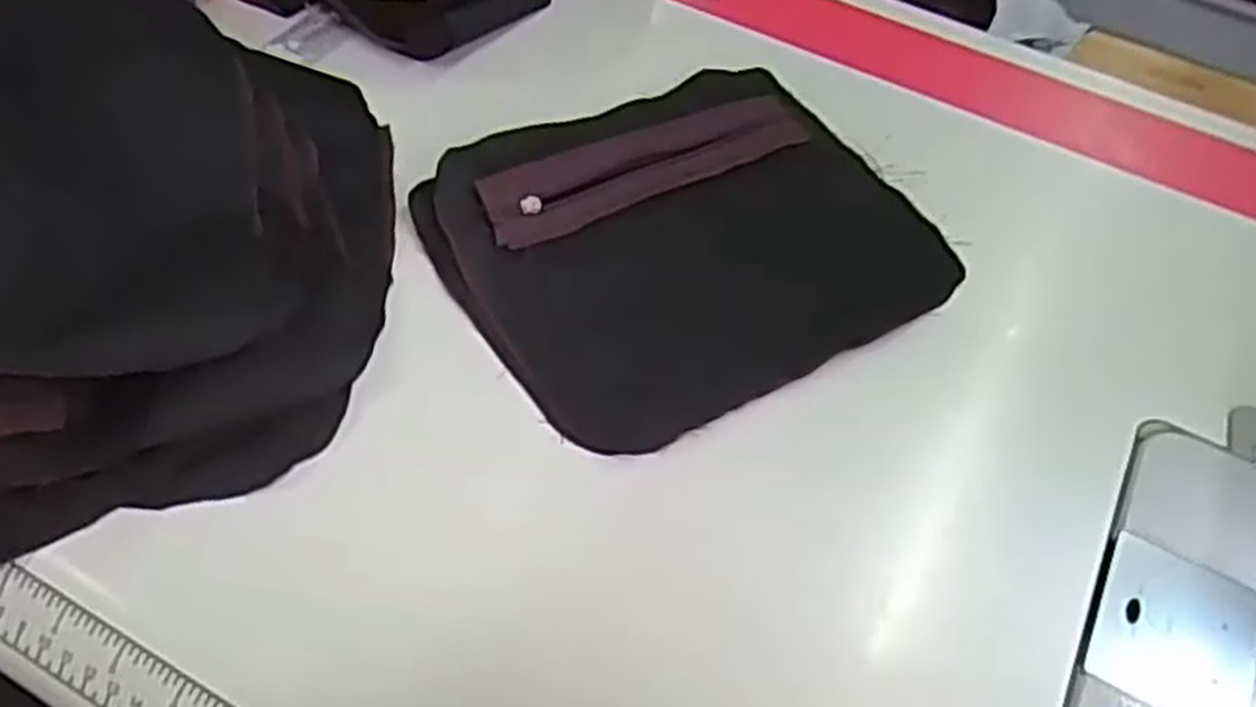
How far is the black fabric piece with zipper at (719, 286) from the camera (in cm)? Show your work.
Edges: (481, 335), (853, 149)
Real size: about 18.4 cm
Size in pixels = sqrt((853 - 481)^2 + (335 - 149)^2) = 416 px
Focal length: about 980 px
Distance = focal length * real size / size in pixels = 980 * 18.4 / 416 = 43.3 cm
